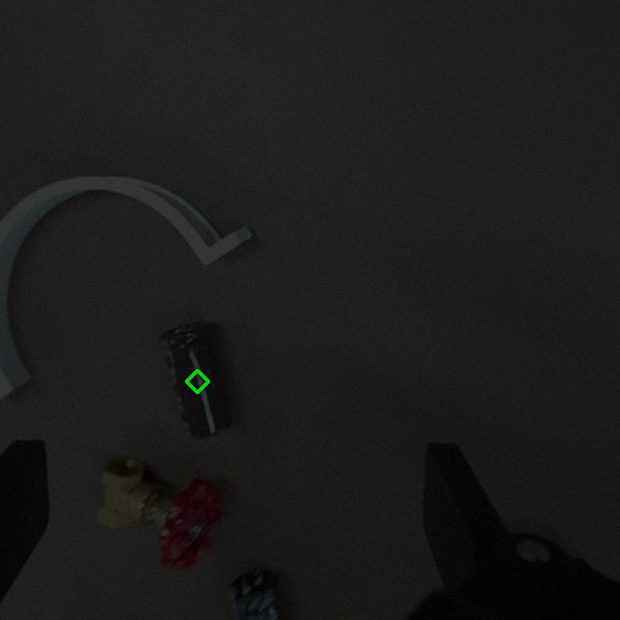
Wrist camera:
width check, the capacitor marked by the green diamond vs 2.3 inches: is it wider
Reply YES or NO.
NO.

